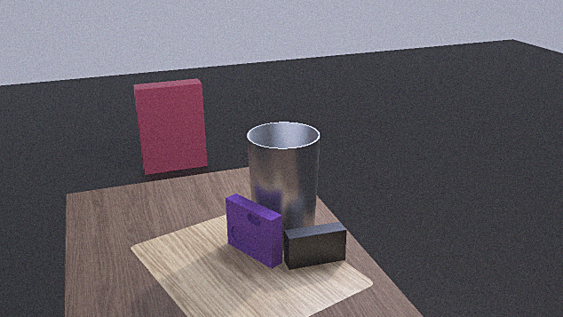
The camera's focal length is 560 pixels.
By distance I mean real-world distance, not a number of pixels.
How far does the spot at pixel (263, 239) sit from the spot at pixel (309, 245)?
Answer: 8.0 centimetres.
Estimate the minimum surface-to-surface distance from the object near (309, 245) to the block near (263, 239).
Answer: 0.5 centimetres.
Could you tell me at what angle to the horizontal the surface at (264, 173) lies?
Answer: 88 degrees.
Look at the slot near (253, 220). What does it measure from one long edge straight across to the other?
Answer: 1.8 centimetres.
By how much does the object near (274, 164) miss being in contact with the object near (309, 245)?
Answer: 2.9 centimetres.
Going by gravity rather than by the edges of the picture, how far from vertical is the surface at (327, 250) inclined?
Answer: 0 degrees.
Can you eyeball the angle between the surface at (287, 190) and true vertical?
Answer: 2 degrees.
